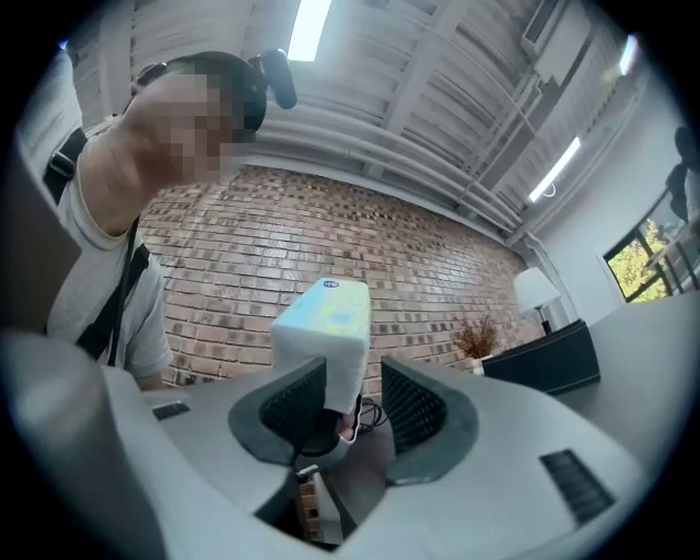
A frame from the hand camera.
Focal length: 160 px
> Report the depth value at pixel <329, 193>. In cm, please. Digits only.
118
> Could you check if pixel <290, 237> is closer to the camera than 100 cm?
Yes.
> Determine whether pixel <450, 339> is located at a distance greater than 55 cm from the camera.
Yes.
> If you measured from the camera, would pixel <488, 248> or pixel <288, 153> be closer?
pixel <288, 153>
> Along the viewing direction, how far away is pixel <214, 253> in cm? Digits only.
63
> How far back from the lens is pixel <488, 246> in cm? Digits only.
194
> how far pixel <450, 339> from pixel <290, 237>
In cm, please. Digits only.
103
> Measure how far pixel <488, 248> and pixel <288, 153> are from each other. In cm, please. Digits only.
282
